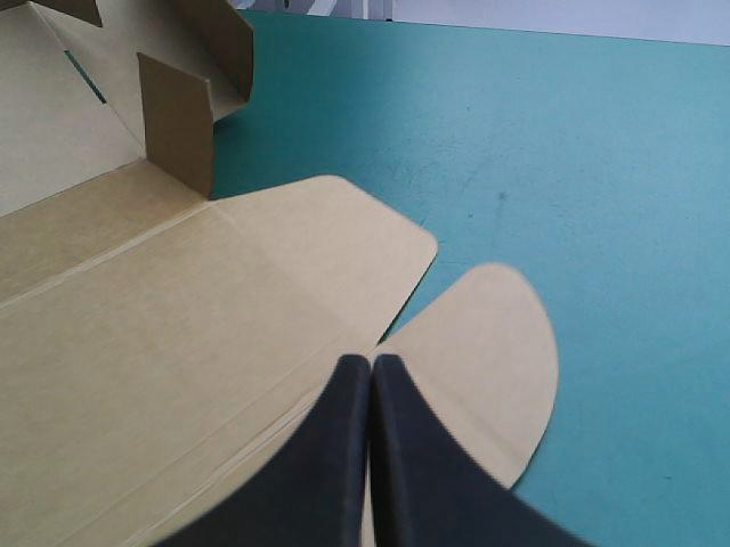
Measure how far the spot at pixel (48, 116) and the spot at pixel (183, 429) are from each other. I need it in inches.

around 11.8 in

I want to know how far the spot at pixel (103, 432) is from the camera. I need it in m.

around 0.280 m

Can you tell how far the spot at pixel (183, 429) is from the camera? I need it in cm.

around 28.1 cm

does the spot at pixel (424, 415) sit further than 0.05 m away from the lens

yep

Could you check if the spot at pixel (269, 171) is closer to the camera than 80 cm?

yep

